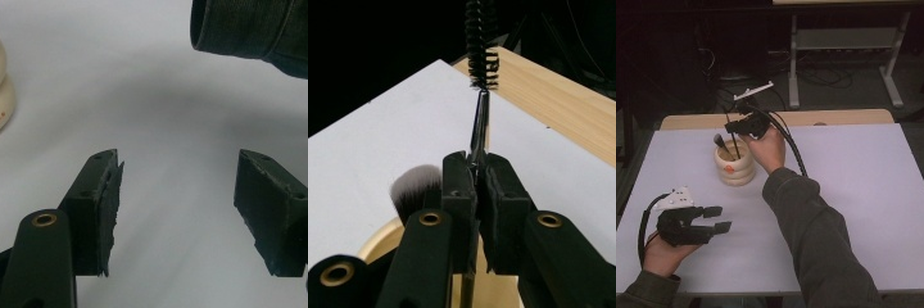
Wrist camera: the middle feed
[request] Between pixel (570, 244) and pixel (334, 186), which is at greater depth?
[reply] That would be pixel (334, 186).
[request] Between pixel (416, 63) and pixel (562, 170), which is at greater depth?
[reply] That would be pixel (416, 63).
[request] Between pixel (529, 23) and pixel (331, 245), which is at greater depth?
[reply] That would be pixel (529, 23).
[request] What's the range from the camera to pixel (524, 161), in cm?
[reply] I'd say 28.1 cm.
